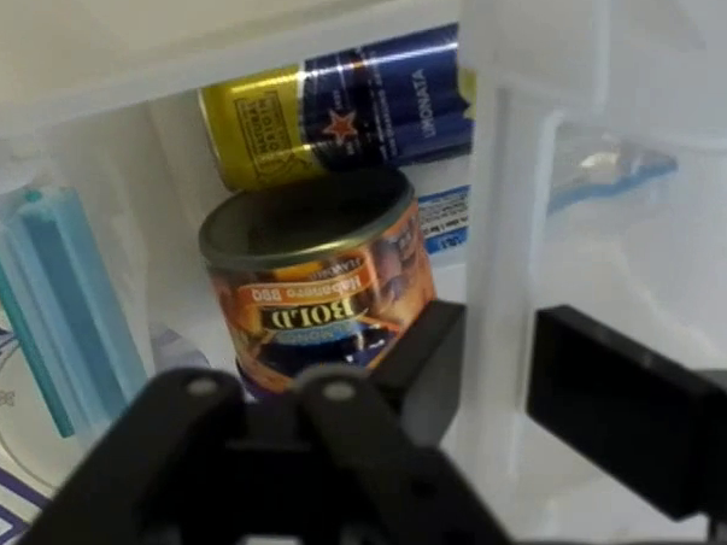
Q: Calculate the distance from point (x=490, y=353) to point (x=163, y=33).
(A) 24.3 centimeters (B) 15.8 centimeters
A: A
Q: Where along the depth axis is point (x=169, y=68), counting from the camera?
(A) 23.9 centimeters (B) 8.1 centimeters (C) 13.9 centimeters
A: A
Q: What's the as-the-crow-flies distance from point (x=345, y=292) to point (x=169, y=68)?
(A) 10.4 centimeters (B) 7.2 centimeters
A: A
